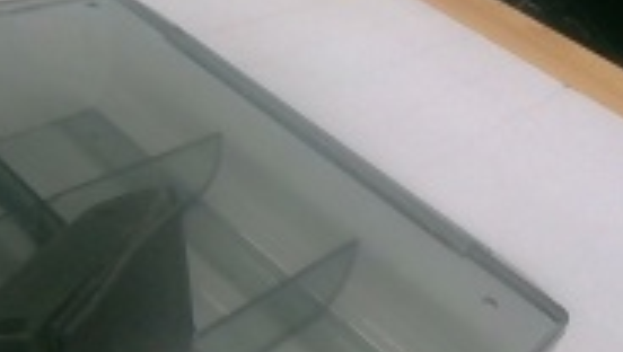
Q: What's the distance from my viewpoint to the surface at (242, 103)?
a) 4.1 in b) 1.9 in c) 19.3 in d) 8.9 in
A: d) 8.9 in
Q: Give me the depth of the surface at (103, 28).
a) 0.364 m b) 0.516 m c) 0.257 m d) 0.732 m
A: c) 0.257 m
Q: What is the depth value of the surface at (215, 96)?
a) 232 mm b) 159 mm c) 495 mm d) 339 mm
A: a) 232 mm
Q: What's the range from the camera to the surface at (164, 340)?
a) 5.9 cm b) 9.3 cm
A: b) 9.3 cm
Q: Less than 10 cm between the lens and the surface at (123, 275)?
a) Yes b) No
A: a) Yes
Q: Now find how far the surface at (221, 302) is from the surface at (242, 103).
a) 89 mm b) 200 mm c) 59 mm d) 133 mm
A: c) 59 mm
